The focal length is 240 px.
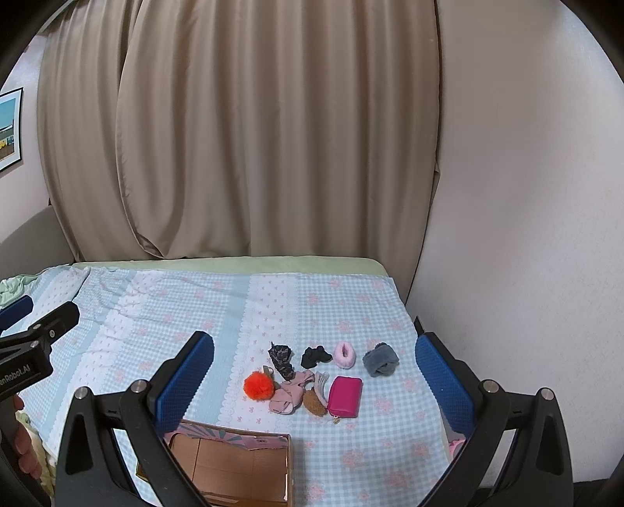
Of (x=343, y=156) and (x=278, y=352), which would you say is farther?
(x=343, y=156)

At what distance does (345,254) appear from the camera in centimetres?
111.8

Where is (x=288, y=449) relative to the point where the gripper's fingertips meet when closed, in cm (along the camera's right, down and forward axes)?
(-4.5, 30.0, 21.7)

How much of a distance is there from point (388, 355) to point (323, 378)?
17.5 centimetres

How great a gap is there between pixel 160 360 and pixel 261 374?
345mm

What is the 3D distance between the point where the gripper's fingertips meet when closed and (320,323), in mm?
624

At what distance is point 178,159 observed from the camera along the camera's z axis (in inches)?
31.19

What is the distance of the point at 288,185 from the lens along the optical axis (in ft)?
3.05

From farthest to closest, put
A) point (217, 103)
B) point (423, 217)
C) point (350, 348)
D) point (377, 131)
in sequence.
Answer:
point (423, 217) > point (377, 131) > point (217, 103) > point (350, 348)

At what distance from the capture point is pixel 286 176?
90.8 centimetres

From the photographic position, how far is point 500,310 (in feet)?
1.53

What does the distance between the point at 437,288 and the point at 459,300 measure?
6.13 inches

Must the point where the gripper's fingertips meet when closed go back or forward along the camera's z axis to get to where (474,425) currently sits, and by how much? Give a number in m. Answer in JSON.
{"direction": "back", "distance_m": 0.076}

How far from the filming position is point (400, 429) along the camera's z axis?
440 mm

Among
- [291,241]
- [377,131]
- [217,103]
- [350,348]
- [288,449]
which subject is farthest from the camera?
[291,241]

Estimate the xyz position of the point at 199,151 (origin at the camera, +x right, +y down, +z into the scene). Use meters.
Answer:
(-0.448, -0.457, 0.794)

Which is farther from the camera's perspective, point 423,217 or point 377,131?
point 423,217

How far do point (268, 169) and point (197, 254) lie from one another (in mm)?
515

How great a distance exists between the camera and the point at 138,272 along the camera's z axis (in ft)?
3.05

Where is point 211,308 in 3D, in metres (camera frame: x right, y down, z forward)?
(-0.354, 0.146, 0.777)

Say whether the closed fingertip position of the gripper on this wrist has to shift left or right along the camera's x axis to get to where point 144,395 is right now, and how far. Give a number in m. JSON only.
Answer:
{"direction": "left", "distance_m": 0.060}

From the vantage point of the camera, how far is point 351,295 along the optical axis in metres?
0.84

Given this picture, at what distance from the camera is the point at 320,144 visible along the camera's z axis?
2.764 feet

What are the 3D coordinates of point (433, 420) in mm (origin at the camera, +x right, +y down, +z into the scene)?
(294, 374, 439)

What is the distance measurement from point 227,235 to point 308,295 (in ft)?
1.56

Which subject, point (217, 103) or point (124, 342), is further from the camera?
point (217, 103)

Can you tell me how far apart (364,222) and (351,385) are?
2.410ft
